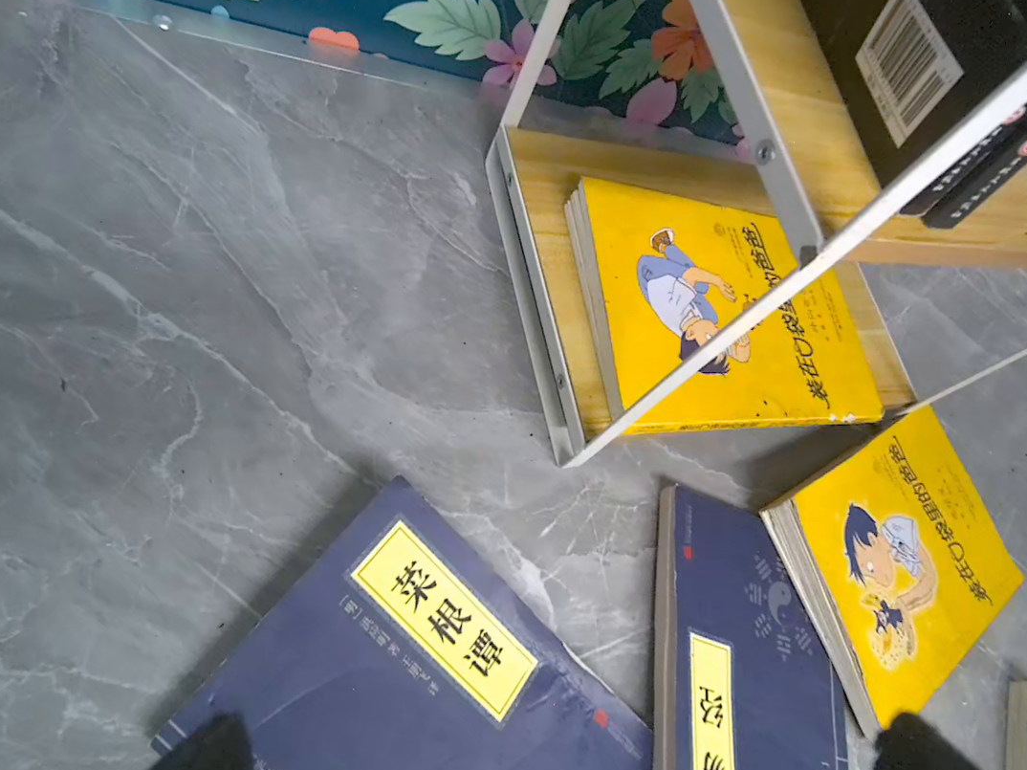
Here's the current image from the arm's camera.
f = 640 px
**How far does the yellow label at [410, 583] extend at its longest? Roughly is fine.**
Looks like 91 millimeters.

